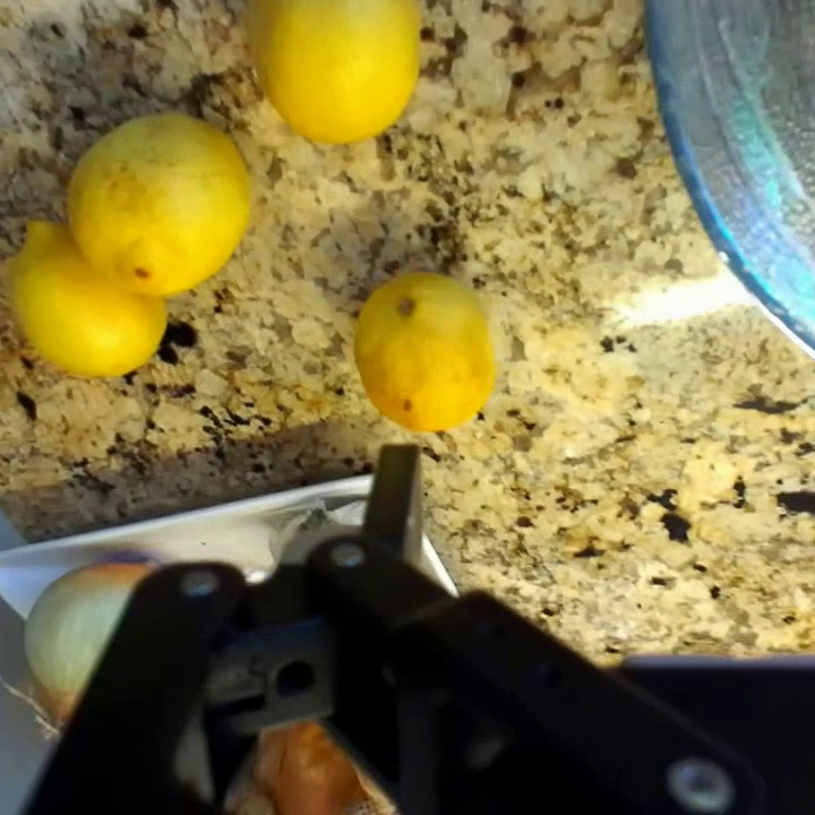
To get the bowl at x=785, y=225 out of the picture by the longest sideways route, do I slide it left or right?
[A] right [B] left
B
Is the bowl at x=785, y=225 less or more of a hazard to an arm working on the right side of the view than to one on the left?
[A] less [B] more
B
